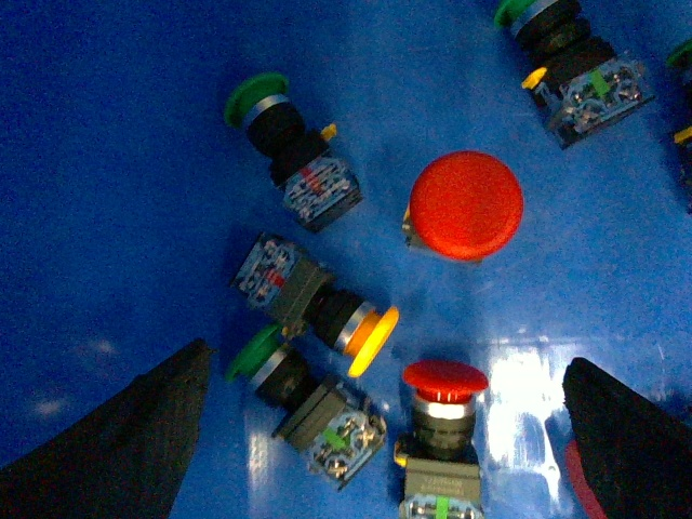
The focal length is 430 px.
**The yellow-capped button: still ahead of the fingertips after they advance 5 inches in the direction they face?**
No

**If the gripper were to line up with the red cap, would it shift left or right? Tell me briefly.**
Right for the red cap.

**What distance along the pointing axis separates the jaws from the red cap? [inches] Tell me briefly.**
2.1 inches along the approach axis.

**Per the end effector's camera, does it need to go up or down to point at the red cap? Tell me briefly.**
Up from the camera's view.

**Does the ray from the fingers go within 0.9 inches of the yellow-capped button?**
No

